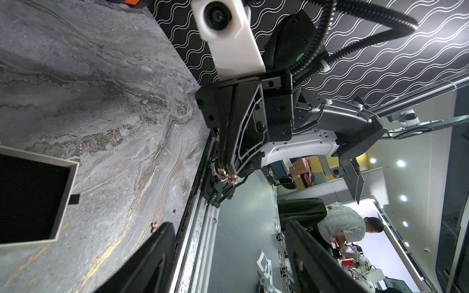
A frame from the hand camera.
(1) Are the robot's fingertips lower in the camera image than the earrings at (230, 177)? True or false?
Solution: True.
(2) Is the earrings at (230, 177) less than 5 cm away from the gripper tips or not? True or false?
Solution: True.
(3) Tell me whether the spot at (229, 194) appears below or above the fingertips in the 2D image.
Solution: Above.
